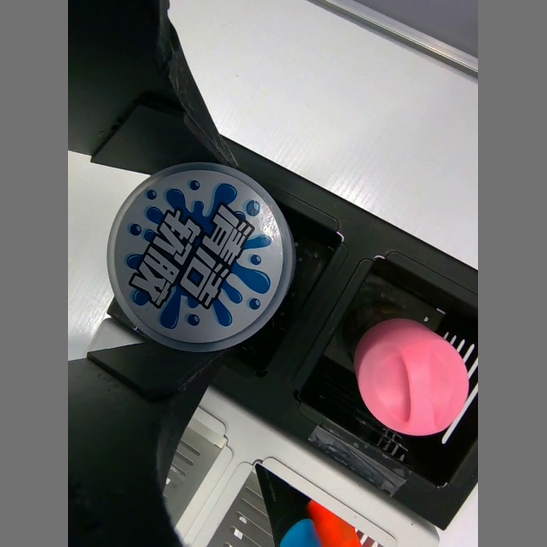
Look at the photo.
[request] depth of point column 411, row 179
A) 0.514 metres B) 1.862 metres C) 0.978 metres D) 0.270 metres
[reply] D) 0.270 metres
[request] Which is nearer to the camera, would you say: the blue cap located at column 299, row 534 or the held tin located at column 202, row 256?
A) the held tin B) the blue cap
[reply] A) the held tin
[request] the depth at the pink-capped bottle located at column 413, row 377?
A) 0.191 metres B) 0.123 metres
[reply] B) 0.123 metres
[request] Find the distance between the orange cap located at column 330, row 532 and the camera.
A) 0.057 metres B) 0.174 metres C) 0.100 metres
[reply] B) 0.174 metres
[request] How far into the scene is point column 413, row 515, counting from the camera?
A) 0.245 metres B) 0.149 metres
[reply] B) 0.149 metres
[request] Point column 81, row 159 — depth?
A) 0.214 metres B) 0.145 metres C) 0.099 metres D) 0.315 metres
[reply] D) 0.315 metres
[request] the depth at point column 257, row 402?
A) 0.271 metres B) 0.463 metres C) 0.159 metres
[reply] C) 0.159 metres
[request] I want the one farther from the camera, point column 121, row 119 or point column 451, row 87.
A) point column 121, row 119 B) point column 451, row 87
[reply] B) point column 451, row 87
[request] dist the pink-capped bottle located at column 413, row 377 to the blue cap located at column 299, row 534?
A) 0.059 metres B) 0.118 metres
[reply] B) 0.118 metres
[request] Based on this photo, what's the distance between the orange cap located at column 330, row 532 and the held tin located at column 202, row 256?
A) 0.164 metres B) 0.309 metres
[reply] A) 0.164 metres
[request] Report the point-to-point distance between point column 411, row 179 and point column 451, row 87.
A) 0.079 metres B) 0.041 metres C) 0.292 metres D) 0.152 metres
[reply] A) 0.079 metres
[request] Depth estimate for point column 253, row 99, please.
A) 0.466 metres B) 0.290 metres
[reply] B) 0.290 metres
